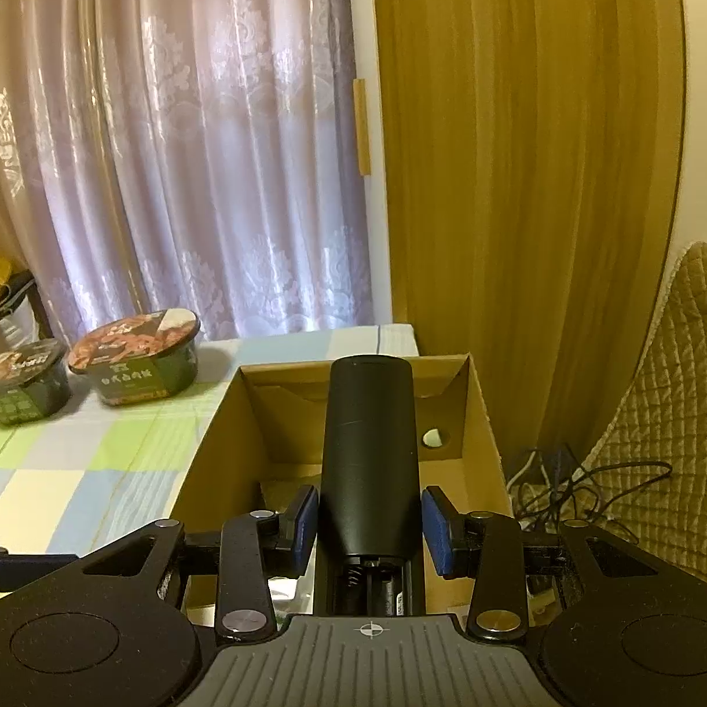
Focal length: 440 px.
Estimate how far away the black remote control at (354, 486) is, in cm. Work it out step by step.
Physical span ≈ 3.0 cm
Edges: (319, 486), (419, 486)
Span in the image = 419 − 319 = 100 px
Depth = focal length × physical span / span in the image = 440 × 3.0 / 100 = 13.2 cm
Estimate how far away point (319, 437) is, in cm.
42.5
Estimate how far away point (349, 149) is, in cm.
119.0
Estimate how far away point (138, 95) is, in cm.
100.2
